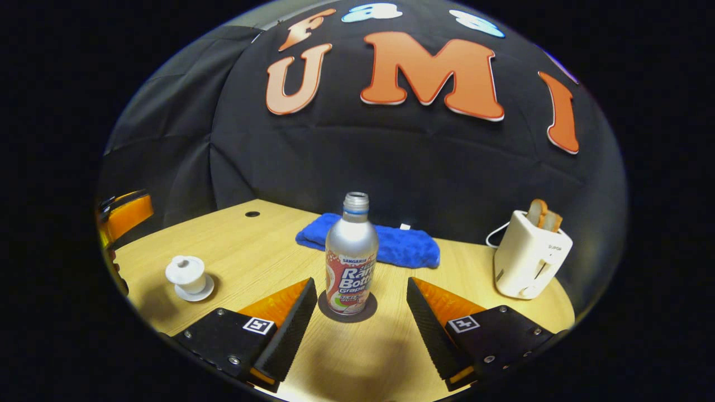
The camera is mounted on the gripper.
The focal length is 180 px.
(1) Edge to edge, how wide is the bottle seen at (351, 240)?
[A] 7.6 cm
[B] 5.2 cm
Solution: [B] 5.2 cm
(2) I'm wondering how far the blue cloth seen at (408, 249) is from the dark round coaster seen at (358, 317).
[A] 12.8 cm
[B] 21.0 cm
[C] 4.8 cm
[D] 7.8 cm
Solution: [B] 21.0 cm
